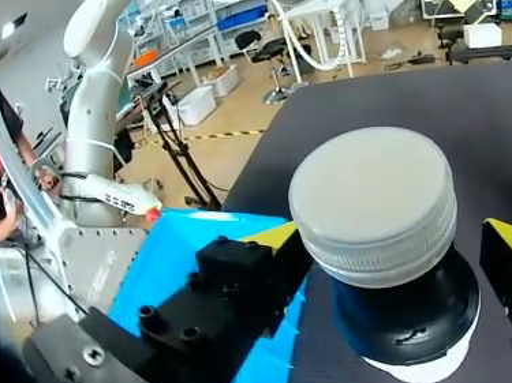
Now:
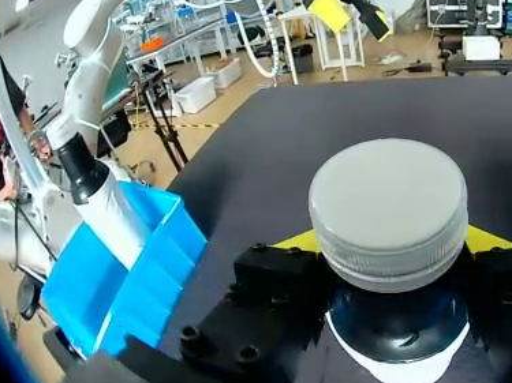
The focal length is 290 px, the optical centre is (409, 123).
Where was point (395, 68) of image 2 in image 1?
[397, 62]
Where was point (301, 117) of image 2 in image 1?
[364, 112]
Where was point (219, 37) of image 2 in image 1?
[213, 45]
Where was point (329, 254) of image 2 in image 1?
on the gripper
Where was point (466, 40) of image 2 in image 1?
[467, 28]
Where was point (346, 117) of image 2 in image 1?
[416, 108]
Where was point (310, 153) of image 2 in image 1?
hidden
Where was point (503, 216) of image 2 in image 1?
out of view
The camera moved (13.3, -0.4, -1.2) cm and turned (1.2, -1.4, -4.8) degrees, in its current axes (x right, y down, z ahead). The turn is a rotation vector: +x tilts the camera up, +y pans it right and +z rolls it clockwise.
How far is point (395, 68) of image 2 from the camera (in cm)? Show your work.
In image 1: (397, 62)
Lens distortion: small
With the camera's turn undone = (397, 62) rotated by (-1.2, 1.4, 4.8) degrees = (409, 68)
Disparity in x = 409 - 395 = 14 px
Pixels from centre = 409 - 409 = 0 px
Depth = (focal length * move right - pixels from centre * move ahead) / disparity = (290 * 13.3 - 0 * (-1.2)) / 14 = (3857 - 0) / 14 = 3857 / 14 = 275.5 cm
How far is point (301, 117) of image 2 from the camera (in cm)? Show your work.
In image 1: (364, 112)
Lens distortion: too large to triangulate
Depth by eye: about 49.8 cm
